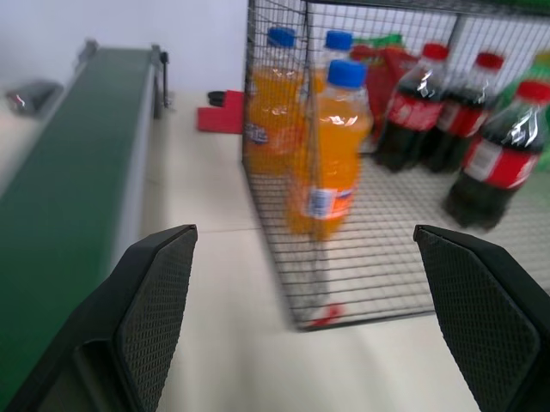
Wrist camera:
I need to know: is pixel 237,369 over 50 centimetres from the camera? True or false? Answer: false
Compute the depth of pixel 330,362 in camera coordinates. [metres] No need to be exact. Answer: The depth is 0.23 metres.
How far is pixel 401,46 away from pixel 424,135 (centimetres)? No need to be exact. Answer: About 25 centimetres, straight-line.
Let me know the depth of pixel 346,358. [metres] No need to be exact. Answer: That's 0.23 metres.
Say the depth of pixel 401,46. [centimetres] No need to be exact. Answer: Maybe 57 centimetres.
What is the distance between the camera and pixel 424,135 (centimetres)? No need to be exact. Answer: Its depth is about 41 centimetres.
